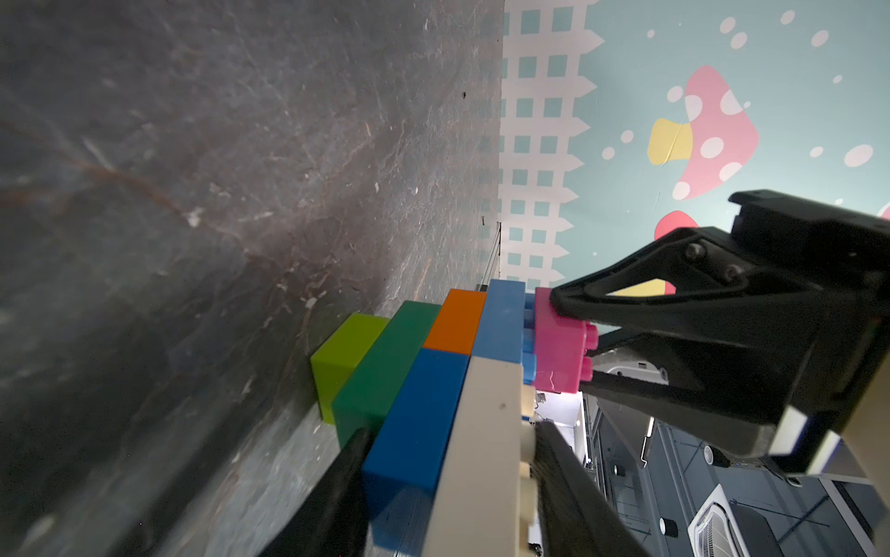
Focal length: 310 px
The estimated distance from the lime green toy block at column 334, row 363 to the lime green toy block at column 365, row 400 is 23 mm.
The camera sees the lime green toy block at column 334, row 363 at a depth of 115 mm.
